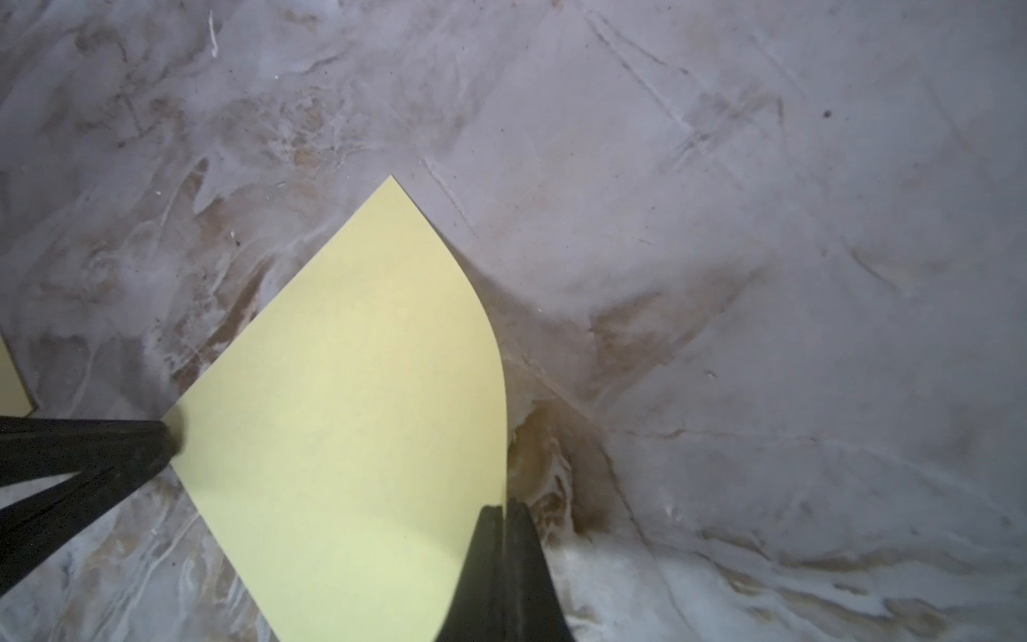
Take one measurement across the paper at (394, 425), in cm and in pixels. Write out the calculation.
Physical span ≈ 13.8 cm
Opposite edges: (245, 583), (489, 325)
Span in the image = sqrt((489 - 245)^2 + (583 - 325)^2) = 355 px
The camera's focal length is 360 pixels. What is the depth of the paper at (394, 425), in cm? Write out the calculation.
Depth = focal length * physical span / span in the image = 360 * 13.8 / 355 = 14.0 cm
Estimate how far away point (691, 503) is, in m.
0.115
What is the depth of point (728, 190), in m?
0.114
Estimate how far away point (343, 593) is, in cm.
13.4
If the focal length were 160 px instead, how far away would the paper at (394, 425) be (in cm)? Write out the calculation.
Depth = focal length * physical span / span in the image = 160 * 13.8 / 355 = 6.2 cm
